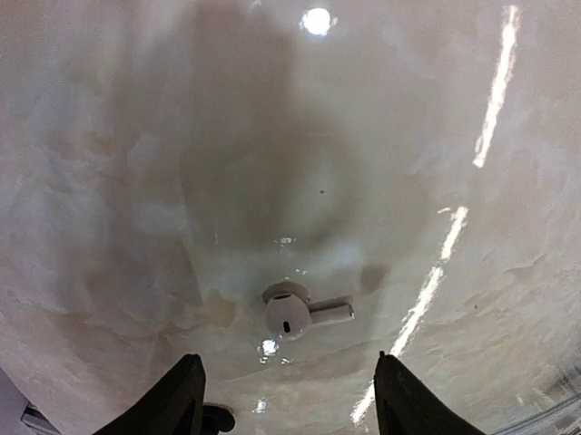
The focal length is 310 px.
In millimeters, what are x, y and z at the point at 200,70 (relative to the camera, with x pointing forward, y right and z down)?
(70, -22, -36)

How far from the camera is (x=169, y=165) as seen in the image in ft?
0.270

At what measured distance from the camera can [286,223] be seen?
0.093 meters

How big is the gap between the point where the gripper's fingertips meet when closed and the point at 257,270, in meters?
0.036

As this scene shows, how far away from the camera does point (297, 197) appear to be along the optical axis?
89mm

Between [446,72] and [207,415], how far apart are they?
19.1 cm

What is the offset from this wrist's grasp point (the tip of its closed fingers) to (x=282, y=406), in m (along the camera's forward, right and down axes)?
(0.059, -0.003, 0.057)

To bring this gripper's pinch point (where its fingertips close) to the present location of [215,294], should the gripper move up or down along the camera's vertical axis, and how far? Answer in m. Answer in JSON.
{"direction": "up", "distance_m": 0.023}

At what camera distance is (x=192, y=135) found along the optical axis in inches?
3.09

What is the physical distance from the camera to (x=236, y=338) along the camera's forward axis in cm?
11.9

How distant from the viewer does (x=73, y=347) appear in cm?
12.2

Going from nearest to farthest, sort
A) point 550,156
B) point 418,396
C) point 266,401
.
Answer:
1. point 418,396
2. point 550,156
3. point 266,401

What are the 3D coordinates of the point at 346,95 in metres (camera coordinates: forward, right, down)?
(0.076, 0.015, -0.031)

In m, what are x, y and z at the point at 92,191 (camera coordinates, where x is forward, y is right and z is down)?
(0.084, -0.062, -0.007)

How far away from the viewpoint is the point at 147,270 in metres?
0.100

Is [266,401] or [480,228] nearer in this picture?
[480,228]

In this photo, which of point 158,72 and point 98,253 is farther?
point 98,253

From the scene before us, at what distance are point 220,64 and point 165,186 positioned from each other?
3.8cm

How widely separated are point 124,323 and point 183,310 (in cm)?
3.1

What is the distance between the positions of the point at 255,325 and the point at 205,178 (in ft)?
0.206

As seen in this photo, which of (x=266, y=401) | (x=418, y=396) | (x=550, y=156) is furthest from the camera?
(x=266, y=401)

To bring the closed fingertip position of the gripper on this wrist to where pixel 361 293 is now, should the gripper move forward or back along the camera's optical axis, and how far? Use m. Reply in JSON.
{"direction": "forward", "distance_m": 0.017}

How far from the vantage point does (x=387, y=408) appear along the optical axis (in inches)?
3.28

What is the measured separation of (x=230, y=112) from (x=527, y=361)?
10.01 inches

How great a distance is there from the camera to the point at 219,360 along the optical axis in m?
0.126

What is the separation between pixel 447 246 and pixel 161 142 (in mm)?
101
